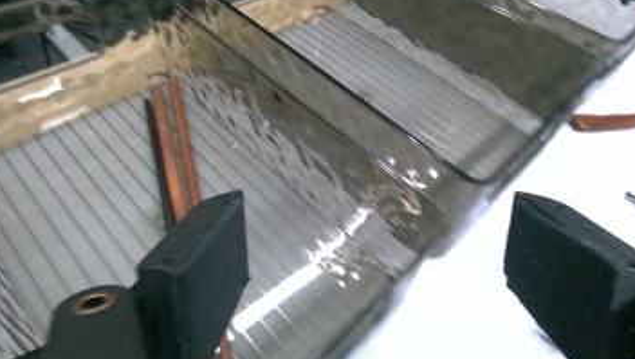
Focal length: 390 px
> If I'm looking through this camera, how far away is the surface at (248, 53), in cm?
25.6
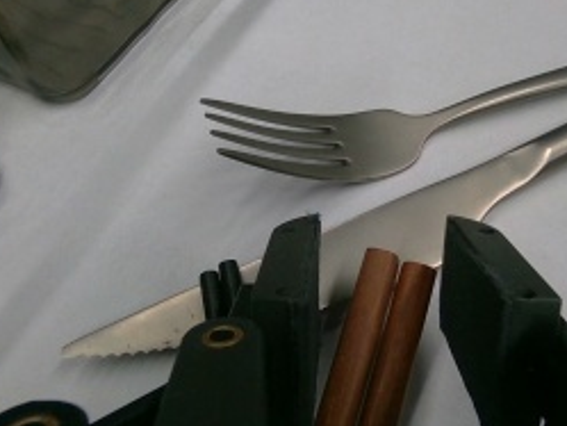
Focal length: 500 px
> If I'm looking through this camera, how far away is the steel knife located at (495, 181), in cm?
13.1
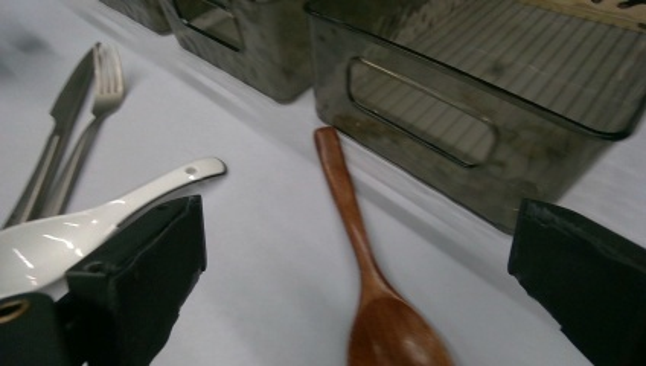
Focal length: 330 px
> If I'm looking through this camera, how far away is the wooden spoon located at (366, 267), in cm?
15.7
